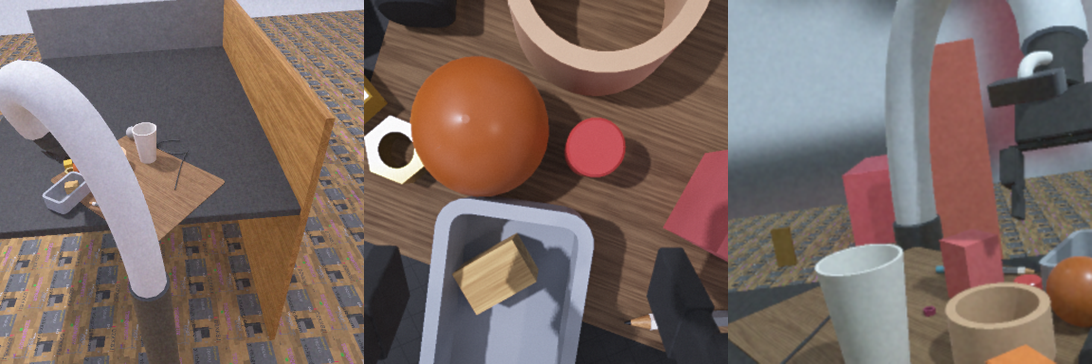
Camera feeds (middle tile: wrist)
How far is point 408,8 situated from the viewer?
0.193 m

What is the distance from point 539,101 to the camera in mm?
173

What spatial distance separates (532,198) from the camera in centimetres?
21.9

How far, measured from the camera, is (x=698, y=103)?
0.216 metres

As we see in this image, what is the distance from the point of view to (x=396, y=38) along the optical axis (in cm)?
22.0

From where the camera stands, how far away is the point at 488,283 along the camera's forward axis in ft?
0.625

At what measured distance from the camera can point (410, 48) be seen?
0.219 meters

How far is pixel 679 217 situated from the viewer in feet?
0.661
